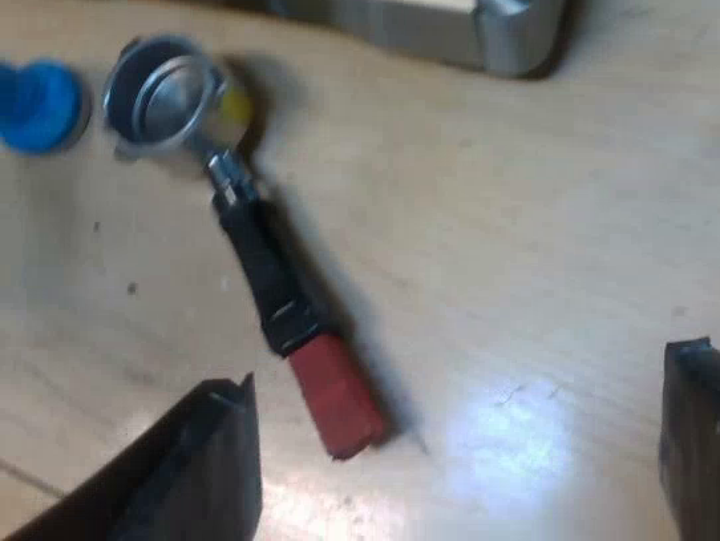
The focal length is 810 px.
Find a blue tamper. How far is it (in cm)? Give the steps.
Location: (36, 104)
Opposite edges: (45, 59), (45, 153)
Size in pixels = 153 − 59 = 94 px
Physical size ≈ 4.7 cm
Distance = focal length × physical size ÷ size in pixels = 810 × 4.7 ÷ 94 = 40.5 cm
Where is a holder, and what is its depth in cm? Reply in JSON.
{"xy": [160, 99], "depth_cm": 38.3}
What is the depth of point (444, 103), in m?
0.364
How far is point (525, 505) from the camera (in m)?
0.316
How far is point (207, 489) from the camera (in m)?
0.092
